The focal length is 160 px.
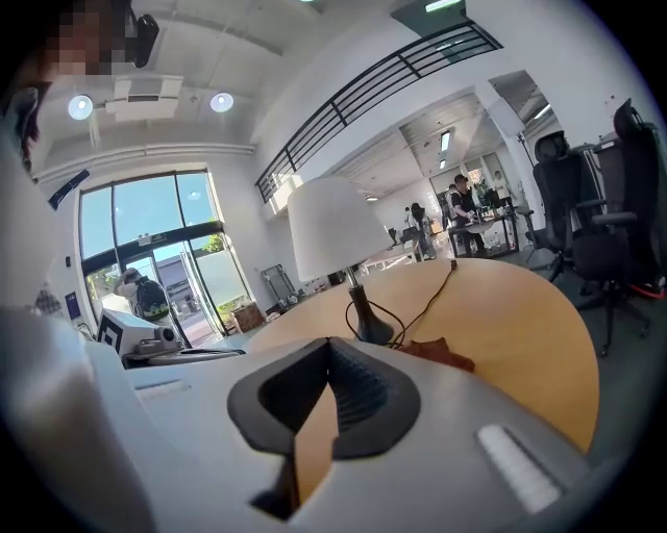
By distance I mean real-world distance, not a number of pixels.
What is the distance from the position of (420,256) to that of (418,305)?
9.871 feet

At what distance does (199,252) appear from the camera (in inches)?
117.06

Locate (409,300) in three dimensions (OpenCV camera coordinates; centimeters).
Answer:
(23.2, 11.3, 43.5)

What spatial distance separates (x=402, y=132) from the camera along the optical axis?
7.141 feet

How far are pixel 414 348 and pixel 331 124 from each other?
3492 millimetres

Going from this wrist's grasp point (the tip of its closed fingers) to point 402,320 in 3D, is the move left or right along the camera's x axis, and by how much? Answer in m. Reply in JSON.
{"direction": "right", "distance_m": 0.185}

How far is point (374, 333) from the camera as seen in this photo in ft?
1.039

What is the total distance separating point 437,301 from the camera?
0.362m

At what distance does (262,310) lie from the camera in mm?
3498

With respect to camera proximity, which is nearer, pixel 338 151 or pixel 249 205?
pixel 338 151

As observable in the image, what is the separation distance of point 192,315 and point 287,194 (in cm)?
346.7

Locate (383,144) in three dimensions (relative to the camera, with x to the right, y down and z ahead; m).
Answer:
(0.939, -2.150, 2.380)

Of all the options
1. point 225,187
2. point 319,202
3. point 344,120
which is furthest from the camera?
point 225,187

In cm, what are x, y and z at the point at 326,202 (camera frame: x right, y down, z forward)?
(-0.7, -10.0, 25.1)

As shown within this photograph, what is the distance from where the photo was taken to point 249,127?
329.9cm

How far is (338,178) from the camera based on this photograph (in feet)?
0.892

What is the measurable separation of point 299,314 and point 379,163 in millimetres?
3782

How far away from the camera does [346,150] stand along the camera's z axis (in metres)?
2.290

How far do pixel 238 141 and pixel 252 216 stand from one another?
2.425m

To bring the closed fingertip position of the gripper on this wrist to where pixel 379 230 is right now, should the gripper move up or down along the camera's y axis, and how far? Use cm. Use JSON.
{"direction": "up", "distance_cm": 11.0}

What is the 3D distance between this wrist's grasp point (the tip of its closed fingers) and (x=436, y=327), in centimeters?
29.5

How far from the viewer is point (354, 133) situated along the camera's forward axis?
210.1 centimetres

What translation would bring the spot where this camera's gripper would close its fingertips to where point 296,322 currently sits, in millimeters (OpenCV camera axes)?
(-141, 202, 530)

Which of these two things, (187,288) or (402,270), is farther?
(187,288)

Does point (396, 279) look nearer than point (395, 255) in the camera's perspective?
Yes

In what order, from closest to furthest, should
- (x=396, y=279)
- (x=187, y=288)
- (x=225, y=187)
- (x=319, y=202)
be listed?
(x=319, y=202) < (x=396, y=279) < (x=187, y=288) < (x=225, y=187)

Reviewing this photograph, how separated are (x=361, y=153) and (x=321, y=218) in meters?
3.137
